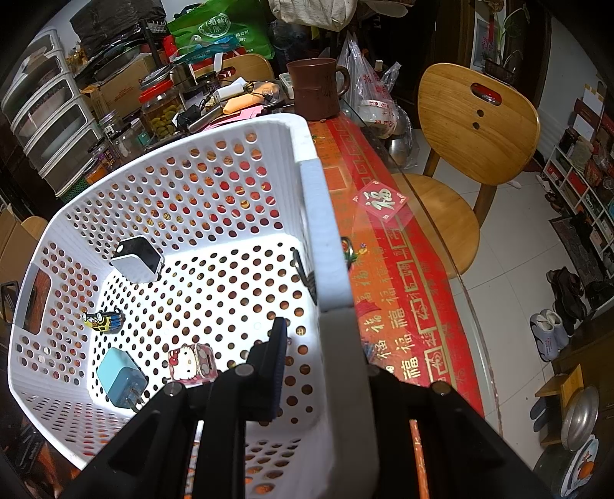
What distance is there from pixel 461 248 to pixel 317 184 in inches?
27.94

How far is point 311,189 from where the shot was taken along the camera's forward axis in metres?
0.091

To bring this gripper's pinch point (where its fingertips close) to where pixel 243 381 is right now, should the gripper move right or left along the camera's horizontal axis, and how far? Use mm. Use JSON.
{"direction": "left", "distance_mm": 22}

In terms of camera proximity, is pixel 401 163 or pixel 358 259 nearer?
pixel 358 259

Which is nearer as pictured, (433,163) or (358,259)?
(358,259)

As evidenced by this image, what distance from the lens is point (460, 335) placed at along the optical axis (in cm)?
16.7

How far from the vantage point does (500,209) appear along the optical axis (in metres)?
1.174

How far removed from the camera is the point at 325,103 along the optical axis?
353 mm

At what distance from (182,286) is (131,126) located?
0.439 metres

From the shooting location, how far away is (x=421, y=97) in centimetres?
54.3

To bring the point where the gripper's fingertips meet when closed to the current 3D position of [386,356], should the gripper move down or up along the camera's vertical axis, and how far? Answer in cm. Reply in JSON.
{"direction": "down", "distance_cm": 3.8}

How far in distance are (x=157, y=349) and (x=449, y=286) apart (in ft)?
0.922

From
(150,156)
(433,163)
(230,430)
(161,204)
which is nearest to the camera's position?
(230,430)

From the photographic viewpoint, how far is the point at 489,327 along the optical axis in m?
0.843

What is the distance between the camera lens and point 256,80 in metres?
0.676

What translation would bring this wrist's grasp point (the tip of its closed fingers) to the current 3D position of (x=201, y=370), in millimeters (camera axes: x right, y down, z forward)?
(-75, 40, 15)

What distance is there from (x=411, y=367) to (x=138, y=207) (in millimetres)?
286

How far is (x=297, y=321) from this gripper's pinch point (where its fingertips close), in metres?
0.056

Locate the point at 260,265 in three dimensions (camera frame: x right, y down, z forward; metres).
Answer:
(-0.041, 0.001, 0.217)

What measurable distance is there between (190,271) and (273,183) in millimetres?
124

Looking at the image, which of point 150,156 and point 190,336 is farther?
point 190,336

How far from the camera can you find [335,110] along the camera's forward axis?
372 mm

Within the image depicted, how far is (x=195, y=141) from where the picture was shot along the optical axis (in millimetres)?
145

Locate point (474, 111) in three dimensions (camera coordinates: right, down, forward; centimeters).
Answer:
(51.6, -46.2, 46.3)

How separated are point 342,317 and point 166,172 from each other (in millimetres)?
187

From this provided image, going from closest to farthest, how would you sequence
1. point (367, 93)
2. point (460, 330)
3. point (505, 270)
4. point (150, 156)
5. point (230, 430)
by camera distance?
point (230, 430) < point (150, 156) < point (460, 330) < point (367, 93) < point (505, 270)

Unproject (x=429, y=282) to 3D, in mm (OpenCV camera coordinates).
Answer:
(116, 18, 197)
